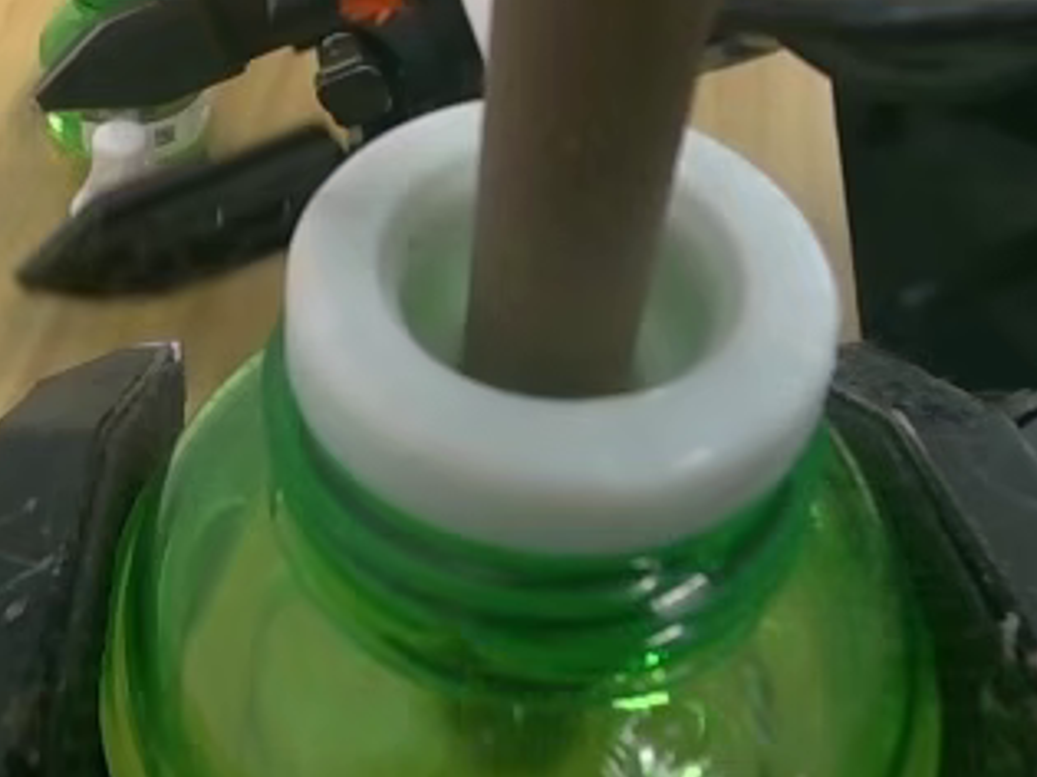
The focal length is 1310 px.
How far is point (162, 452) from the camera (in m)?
0.080
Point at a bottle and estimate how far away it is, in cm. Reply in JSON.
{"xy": [521, 716], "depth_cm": 6.1}
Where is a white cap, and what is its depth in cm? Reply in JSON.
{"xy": [600, 475], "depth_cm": 5.6}
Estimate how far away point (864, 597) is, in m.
0.068
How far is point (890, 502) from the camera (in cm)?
7.4
